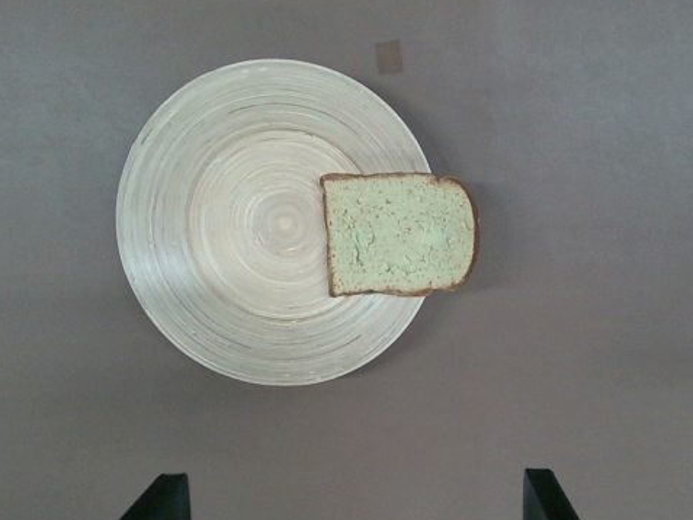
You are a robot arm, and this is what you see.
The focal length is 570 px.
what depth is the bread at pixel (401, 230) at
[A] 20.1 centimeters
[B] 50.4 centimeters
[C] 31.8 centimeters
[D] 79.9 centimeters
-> B
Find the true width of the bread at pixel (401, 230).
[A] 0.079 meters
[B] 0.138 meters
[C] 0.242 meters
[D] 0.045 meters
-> B
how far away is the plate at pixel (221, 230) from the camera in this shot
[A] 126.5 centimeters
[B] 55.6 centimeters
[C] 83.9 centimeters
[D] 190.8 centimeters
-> B
